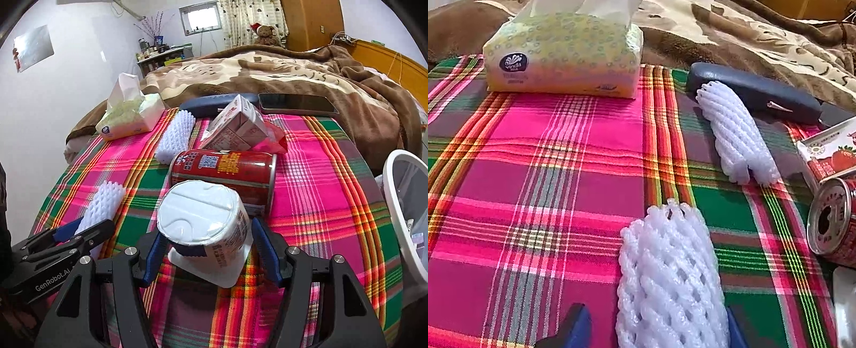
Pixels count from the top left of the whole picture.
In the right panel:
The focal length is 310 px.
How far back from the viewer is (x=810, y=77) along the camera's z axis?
56.9 cm

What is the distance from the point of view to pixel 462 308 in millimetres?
107

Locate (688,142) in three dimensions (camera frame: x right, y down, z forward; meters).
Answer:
(0.034, -0.023, 0.228)

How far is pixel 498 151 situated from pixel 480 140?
2.3cm

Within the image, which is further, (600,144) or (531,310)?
(600,144)

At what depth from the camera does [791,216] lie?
0.605 ft

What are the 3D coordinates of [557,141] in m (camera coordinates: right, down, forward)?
(-0.057, -0.023, 0.205)

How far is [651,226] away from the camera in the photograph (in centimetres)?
12.3

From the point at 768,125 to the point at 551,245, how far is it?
0.227 meters

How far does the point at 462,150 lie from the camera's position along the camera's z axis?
0.186m

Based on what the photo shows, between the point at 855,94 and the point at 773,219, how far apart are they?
0.647 m

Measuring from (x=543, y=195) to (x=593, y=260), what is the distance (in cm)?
5.1

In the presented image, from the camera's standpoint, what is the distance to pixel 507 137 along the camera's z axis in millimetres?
202

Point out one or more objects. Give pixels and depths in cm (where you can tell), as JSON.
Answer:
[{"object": "tissue pack", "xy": [561, 56], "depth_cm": 23.4}, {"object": "dark blue case", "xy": [757, 93], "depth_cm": 28.3}, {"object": "white foam net sleeve", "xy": [672, 341]}]

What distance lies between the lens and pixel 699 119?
0.259m

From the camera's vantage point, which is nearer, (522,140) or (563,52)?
(522,140)

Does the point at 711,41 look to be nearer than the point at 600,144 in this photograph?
No

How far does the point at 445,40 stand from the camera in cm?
39.1
